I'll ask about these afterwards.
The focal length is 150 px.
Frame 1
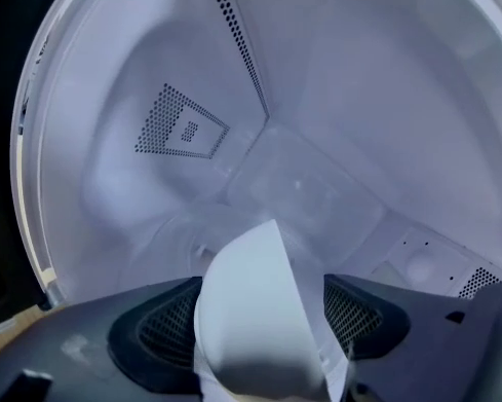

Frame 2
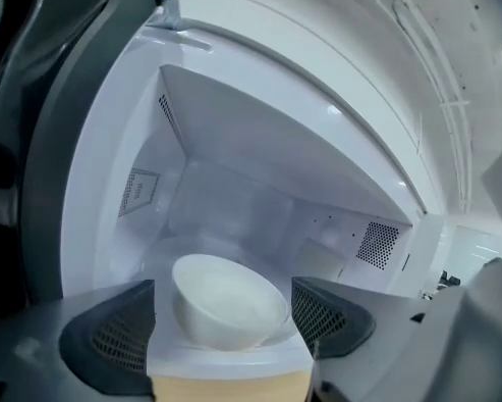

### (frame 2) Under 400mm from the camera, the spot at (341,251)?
yes

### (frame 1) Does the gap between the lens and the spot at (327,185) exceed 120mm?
yes

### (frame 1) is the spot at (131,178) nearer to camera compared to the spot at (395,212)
yes

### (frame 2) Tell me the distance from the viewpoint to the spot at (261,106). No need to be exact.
about 77mm

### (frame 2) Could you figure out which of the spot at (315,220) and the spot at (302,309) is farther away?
the spot at (315,220)

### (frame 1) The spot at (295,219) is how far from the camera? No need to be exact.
about 282mm

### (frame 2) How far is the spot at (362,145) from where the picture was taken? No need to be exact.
about 99mm

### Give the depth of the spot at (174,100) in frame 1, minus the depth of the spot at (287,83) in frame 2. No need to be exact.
27mm

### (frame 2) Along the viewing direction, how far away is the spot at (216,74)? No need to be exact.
about 61mm

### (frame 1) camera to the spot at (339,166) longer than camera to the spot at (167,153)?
yes

